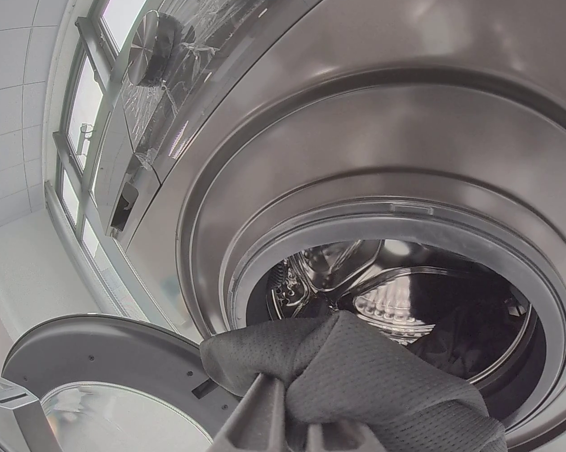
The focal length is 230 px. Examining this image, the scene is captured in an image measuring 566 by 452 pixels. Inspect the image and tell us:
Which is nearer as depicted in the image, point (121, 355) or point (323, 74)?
point (323, 74)

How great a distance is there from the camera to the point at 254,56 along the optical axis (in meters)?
0.113

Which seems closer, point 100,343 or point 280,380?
point 280,380

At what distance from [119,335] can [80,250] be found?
3.704 metres

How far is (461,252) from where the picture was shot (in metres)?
0.104

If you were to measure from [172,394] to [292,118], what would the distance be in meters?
0.325

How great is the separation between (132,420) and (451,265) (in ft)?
1.815

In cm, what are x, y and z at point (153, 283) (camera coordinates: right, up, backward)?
(-19.0, -8.3, -30.8)

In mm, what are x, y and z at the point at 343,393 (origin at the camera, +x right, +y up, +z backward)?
(17, -48, -56)

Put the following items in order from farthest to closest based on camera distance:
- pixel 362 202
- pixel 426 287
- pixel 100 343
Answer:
pixel 426 287
pixel 100 343
pixel 362 202

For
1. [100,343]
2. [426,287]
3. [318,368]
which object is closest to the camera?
[318,368]

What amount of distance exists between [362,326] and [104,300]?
3916 mm

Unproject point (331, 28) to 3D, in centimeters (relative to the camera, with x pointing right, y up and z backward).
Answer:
(2.2, 9.6, -9.1)

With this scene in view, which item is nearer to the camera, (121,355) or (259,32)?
(259,32)

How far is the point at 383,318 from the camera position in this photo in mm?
487

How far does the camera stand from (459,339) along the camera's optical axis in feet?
0.981

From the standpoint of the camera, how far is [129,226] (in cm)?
27.1

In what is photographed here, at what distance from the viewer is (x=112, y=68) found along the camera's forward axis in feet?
3.970

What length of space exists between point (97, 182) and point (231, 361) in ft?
1.118

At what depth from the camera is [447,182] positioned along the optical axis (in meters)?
0.102

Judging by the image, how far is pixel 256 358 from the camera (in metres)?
0.078

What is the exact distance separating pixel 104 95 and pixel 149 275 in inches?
68.84

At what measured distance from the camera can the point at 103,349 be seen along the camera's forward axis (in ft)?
0.713
